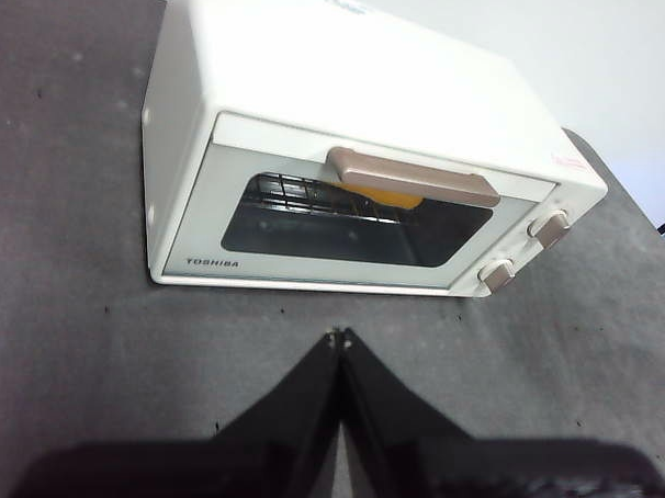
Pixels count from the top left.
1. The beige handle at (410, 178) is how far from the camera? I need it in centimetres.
32.1 centimetres
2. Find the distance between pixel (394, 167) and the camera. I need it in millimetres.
325 millimetres
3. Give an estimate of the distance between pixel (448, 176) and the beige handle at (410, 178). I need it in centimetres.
4.2 centimetres
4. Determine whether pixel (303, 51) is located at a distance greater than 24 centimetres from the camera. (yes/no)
Yes
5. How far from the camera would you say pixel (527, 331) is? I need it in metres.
0.595 metres
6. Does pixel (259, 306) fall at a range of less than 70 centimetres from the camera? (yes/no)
Yes
